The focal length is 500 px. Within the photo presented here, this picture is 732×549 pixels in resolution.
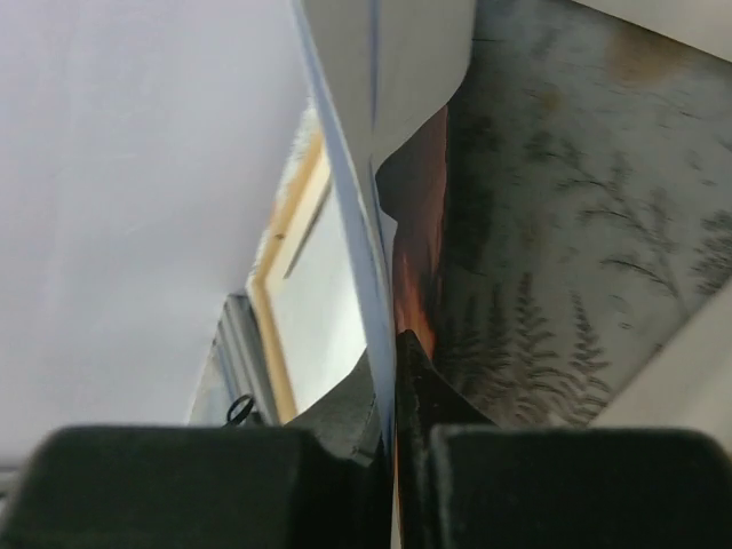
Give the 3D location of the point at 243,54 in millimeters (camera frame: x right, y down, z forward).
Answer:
(-131, -236, 540)

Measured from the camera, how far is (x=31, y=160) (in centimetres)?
52.0

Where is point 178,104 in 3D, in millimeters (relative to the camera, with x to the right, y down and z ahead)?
(-199, -182, 542)

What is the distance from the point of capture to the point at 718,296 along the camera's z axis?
0.516 feet

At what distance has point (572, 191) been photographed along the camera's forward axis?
0.218 metres

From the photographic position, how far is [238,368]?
0.580m

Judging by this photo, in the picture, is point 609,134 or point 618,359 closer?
point 618,359

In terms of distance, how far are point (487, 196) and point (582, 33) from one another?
89mm

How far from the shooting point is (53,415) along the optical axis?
2.176 feet

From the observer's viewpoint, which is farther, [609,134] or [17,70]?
[17,70]

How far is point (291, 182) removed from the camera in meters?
0.534

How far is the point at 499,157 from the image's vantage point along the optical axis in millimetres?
263

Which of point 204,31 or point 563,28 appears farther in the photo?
point 204,31

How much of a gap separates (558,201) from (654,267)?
0.057 metres

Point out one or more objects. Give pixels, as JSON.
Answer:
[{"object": "sheet", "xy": [349, 172]}]

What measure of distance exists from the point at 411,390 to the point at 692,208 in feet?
0.461

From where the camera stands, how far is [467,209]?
0.278 meters

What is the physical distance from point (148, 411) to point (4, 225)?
310 millimetres
